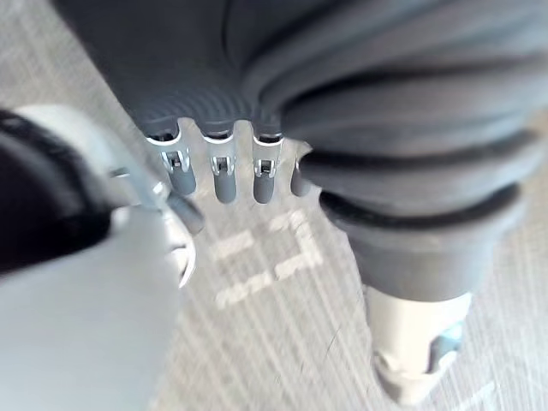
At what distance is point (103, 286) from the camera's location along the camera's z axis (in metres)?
0.14

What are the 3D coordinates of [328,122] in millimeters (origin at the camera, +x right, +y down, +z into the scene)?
(11, -22, 61)

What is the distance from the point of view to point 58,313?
10.9 cm

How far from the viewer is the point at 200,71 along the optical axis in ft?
0.24

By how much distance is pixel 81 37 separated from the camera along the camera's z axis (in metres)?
0.07

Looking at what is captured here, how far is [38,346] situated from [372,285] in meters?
0.13

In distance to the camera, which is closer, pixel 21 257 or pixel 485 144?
pixel 485 144

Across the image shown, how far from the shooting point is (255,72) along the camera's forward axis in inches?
2.49

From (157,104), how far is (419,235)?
0.09 meters

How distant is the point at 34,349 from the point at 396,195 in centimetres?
13.6

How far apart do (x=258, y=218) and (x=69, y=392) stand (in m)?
0.54

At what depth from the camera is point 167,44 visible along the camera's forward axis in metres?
0.07

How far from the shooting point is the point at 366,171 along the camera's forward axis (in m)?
0.06

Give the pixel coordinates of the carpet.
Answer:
(282,325)

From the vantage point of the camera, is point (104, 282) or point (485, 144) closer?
point (485, 144)

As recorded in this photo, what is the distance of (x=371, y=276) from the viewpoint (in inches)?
3.47

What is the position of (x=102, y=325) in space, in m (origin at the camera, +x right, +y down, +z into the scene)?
(-0.090, 0.057, 0.131)

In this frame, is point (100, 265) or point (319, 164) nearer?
point (319, 164)
